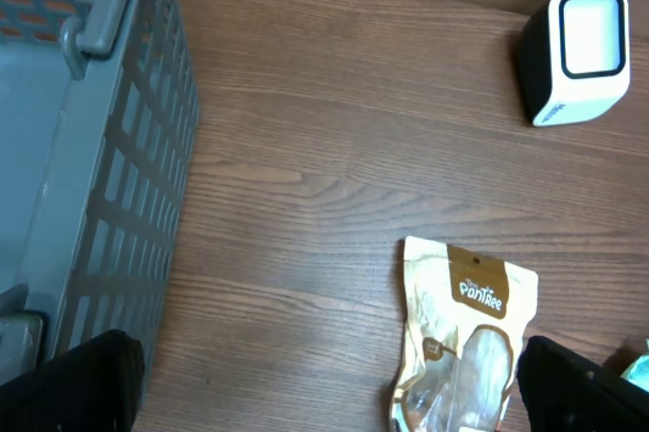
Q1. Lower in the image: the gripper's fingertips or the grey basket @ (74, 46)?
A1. the gripper's fingertips

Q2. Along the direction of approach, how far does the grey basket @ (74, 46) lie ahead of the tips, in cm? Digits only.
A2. 10.2

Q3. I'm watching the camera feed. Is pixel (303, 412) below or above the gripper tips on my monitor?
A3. below

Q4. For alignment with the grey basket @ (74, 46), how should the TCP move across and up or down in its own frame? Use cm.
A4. left 10.2, up 6.3

